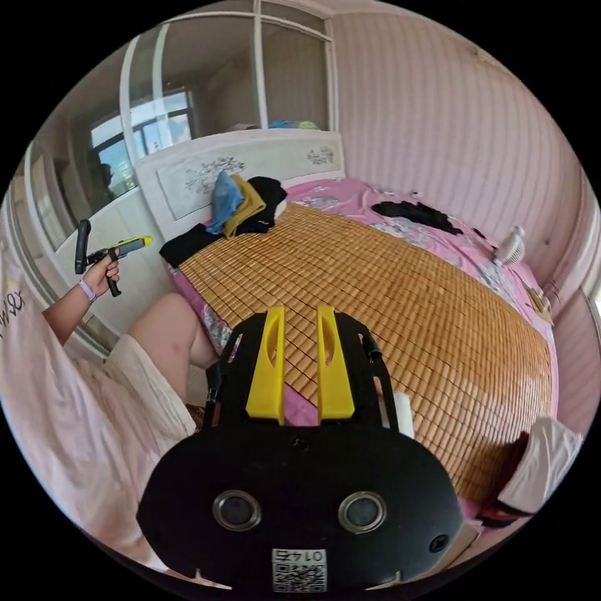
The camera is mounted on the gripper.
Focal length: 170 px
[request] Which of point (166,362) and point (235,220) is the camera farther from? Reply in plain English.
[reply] Point (235,220) is further away.
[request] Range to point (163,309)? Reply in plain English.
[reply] I'd estimate 43.0 centimetres.
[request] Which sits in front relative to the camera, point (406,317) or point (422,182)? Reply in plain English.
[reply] I'd say point (406,317).
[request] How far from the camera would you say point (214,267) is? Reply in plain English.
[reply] 67.3 centimetres, roughly.
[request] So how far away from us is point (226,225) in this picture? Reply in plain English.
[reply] It's 75.6 centimetres away.
